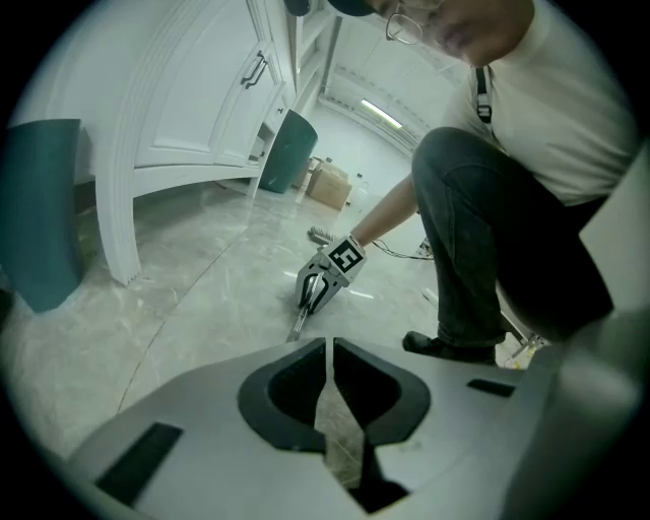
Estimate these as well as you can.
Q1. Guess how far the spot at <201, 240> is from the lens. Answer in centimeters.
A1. 39 cm.

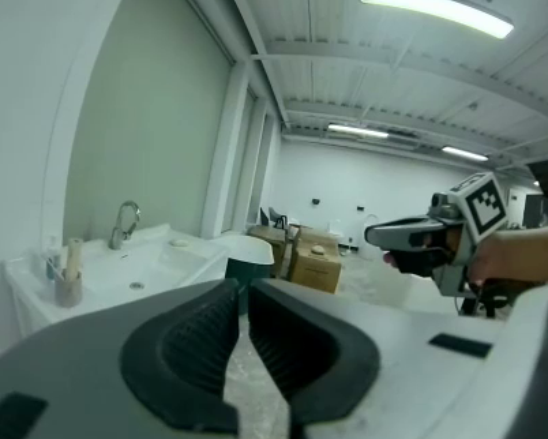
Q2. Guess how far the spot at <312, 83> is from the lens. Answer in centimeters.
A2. 276 cm.

